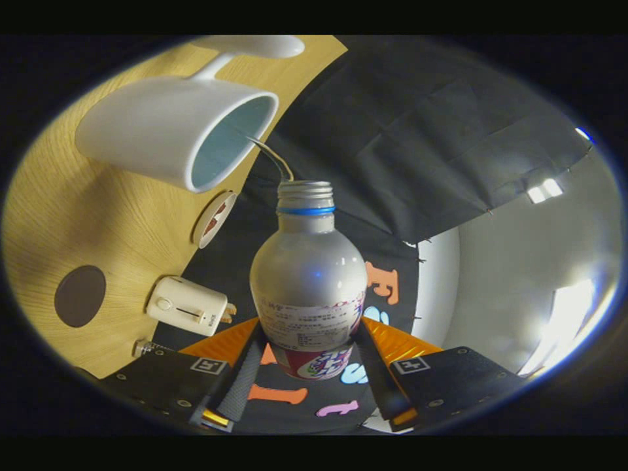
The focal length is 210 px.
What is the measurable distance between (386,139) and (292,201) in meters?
0.838

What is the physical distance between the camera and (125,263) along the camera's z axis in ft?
0.614

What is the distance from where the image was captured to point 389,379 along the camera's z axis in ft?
0.219

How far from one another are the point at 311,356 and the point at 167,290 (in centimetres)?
42.8

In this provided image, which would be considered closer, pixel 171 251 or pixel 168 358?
pixel 168 358

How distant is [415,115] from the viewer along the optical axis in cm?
62.0

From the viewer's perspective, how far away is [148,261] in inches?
10.75

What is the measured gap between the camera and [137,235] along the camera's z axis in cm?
19.5

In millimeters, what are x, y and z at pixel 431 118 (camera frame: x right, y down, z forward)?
(452, -517, 610)

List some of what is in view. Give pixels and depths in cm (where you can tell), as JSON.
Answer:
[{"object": "cup", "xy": [175, 131]}, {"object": "white plug adapter", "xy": [187, 305], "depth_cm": 40.1}, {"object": "black cloth wall", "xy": [437, 144], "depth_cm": 70.2}, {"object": "small round lid", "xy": [214, 218]}, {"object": "wooden table", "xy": [77, 216]}, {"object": "dark round coaster", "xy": [80, 296]}]

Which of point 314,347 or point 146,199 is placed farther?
point 146,199

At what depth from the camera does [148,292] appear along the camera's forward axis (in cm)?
34.0

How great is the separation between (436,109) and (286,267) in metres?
0.877

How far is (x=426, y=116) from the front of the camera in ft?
1.999

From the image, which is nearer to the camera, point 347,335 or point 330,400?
point 347,335

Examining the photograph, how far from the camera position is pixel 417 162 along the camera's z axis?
0.809 m

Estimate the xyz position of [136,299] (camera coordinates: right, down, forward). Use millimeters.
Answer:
(-323, 131, 272)

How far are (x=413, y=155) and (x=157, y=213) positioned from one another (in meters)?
0.911
